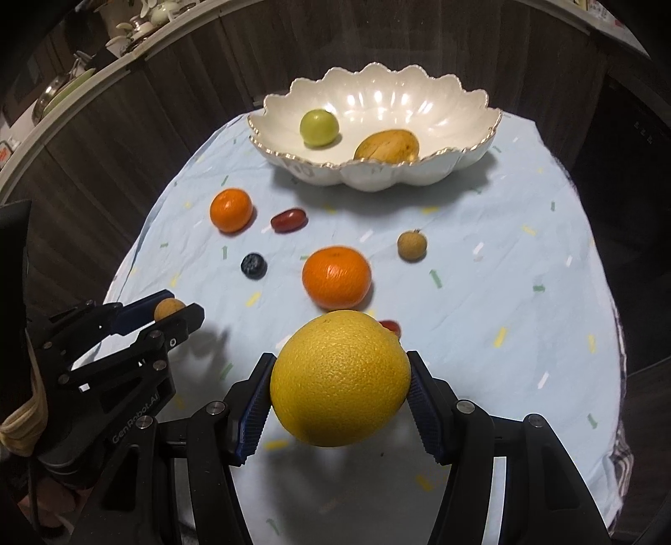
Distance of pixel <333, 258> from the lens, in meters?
0.168
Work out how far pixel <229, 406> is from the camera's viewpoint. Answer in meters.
0.073
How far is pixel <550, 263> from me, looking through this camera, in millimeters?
169
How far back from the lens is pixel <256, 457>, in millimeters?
142
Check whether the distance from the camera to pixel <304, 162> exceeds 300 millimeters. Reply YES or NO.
NO
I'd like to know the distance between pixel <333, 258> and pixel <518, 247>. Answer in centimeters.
16.0
